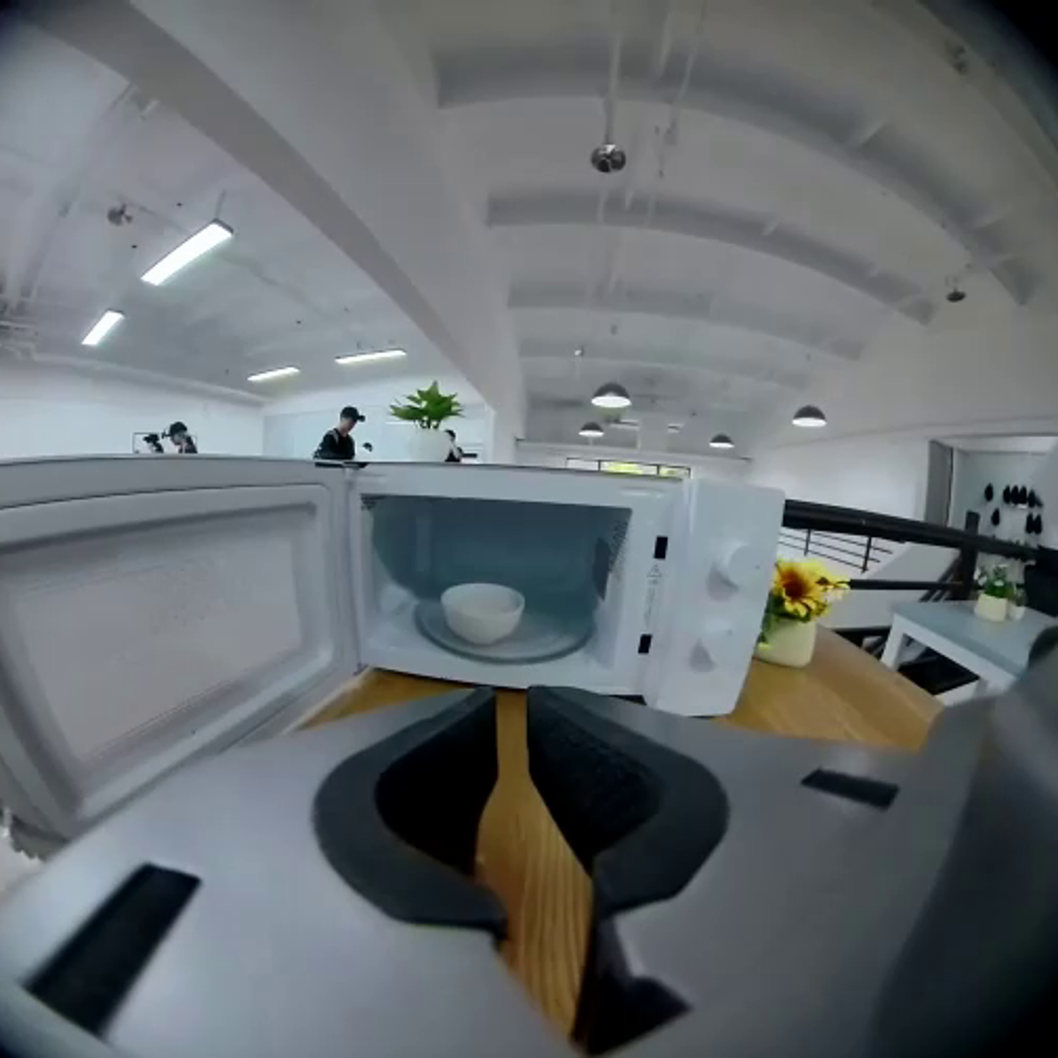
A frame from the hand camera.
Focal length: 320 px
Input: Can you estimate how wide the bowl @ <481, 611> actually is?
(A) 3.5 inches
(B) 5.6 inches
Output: A
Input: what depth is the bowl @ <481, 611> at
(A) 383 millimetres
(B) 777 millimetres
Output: A
